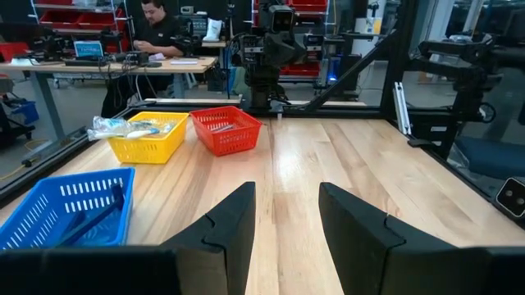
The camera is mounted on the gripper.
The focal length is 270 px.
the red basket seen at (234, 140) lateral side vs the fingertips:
left
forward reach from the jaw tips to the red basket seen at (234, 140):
0.403 metres
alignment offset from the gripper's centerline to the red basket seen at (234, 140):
0.072 metres left, then 0.106 metres down
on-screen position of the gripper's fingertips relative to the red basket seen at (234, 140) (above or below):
below
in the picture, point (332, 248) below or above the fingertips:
below
